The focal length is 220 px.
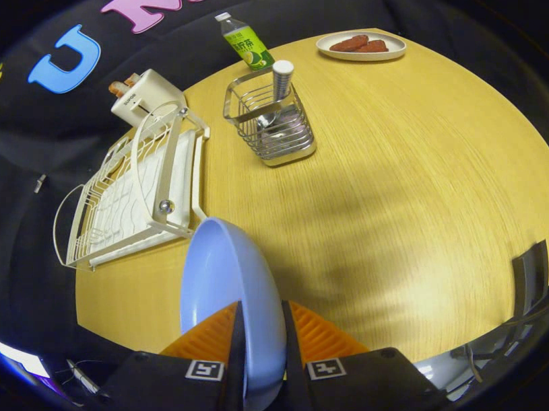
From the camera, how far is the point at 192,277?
21.2 cm

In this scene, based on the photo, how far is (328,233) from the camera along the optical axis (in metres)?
0.197

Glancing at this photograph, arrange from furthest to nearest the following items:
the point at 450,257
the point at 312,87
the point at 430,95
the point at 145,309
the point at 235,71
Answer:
1. the point at 235,71
2. the point at 312,87
3. the point at 145,309
4. the point at 430,95
5. the point at 450,257

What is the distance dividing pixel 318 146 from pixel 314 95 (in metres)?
0.133

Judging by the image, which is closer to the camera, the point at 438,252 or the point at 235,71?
the point at 438,252

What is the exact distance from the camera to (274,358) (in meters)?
0.073

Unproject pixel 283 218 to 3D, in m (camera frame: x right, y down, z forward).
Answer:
(0.010, 0.016, 0.225)

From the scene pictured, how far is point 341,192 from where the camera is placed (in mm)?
211

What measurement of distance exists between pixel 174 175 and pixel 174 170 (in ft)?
0.051

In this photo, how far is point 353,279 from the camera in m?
0.168

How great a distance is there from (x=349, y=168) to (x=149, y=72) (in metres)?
0.518

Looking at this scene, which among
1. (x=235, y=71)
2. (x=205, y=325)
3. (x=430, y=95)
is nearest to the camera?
(x=205, y=325)

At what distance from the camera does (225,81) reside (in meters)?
0.469

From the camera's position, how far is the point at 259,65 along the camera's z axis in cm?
37.3

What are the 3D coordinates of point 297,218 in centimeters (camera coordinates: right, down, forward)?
(2.3, 1.4, 21.9)

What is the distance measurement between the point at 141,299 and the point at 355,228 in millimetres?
329

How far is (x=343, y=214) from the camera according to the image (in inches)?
7.82

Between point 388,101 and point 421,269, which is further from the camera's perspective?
point 388,101

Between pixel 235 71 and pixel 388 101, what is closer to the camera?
pixel 388 101

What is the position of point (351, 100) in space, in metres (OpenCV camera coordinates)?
(0.111, -0.173, 0.268)

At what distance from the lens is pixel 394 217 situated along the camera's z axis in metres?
0.176

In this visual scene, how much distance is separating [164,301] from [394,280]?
28.3 cm

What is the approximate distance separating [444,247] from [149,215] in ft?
0.885
